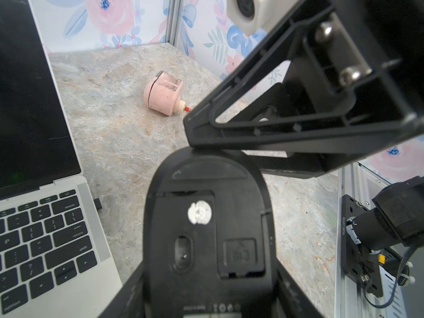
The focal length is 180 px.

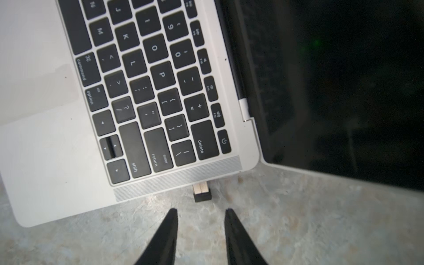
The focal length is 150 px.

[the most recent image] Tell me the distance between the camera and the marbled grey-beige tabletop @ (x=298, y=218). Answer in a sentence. The range from the camera to the marbled grey-beige tabletop @ (x=298, y=218) is 12.5 centimetres.
